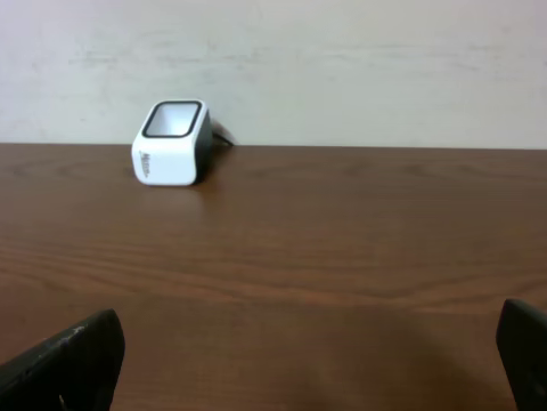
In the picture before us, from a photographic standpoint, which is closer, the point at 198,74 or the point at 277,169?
the point at 277,169

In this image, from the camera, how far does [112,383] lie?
0.299ft

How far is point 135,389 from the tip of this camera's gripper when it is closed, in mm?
221

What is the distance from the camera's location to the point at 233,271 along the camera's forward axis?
36.3cm

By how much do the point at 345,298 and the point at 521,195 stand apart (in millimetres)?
289

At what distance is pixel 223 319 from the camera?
0.312 meters

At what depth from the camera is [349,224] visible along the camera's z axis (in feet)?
1.354

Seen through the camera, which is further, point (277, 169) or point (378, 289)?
point (277, 169)

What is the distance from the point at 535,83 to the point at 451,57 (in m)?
0.130

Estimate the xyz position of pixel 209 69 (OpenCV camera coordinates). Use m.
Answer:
(-0.097, -0.209, 0.575)

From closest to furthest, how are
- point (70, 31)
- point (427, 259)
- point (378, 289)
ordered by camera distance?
point (378, 289) → point (427, 259) → point (70, 31)

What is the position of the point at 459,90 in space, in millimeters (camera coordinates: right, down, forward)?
(278, -171, 528)

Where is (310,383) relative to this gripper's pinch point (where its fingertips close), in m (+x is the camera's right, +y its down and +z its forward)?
(0.019, 0.089, 0.161)

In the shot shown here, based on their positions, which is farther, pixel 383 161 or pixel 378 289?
pixel 383 161

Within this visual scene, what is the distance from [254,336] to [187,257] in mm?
127

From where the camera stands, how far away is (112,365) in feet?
0.298

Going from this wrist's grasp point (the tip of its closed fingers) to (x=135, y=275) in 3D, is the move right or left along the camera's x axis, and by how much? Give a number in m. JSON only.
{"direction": "left", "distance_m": 0.140}

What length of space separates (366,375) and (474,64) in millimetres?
465

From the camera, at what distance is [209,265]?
0.372 metres

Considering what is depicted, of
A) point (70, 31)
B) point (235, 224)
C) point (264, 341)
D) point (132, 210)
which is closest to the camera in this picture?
point (264, 341)

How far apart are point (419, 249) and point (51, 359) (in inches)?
13.75

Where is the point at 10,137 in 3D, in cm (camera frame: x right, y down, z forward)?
(-47.4, -12.3, 70.3)

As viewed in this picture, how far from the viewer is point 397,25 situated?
0.498 meters

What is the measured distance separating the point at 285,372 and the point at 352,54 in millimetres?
442

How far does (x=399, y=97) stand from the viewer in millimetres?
548

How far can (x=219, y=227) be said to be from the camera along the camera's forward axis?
428 millimetres

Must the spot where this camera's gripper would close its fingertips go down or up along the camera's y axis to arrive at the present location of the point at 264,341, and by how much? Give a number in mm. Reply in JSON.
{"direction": "down", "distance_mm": 71}
